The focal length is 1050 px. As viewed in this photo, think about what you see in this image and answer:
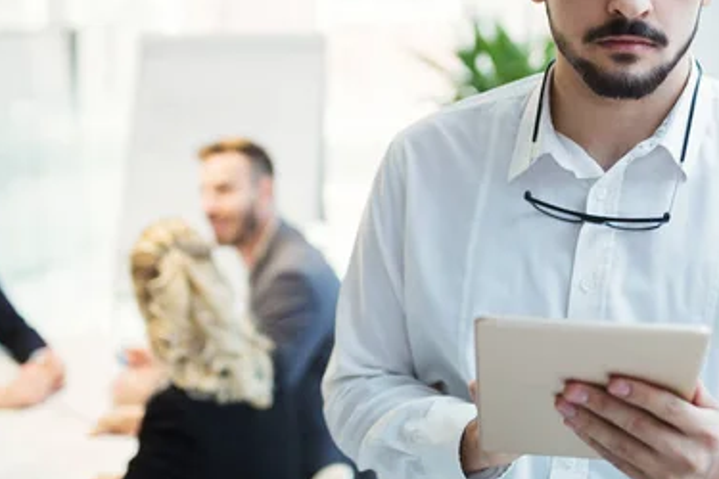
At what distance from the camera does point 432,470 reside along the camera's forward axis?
1267mm

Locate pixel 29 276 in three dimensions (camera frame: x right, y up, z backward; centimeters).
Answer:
(-80, -9, -258)

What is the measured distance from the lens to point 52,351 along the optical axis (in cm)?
258

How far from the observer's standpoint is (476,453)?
48.4 inches

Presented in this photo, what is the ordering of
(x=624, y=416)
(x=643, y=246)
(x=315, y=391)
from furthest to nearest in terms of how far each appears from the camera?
(x=315, y=391) → (x=643, y=246) → (x=624, y=416)

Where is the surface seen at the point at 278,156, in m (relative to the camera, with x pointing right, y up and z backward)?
(-0.19, 0.20, -2.54)

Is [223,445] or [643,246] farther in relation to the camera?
[223,445]

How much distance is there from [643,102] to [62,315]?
1.71m

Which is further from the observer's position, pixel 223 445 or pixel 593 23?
pixel 223 445

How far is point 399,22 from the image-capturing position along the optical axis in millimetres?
2492

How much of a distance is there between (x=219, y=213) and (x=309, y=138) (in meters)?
0.29

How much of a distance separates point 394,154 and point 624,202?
32 cm

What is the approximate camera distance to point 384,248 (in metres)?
1.40

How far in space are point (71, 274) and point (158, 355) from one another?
29 centimetres

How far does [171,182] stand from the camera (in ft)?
8.40

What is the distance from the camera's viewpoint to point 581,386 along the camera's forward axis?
1.04 metres

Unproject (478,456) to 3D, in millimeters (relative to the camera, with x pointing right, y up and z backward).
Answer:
(138, -253, -1228)

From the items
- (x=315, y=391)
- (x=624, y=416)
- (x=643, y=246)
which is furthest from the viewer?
(x=315, y=391)

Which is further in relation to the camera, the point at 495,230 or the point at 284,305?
the point at 284,305

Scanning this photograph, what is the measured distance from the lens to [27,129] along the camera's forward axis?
2.57 m

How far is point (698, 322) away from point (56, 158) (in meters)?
1.79

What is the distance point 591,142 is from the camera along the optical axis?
1.34 meters

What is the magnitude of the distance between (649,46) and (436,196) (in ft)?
1.13
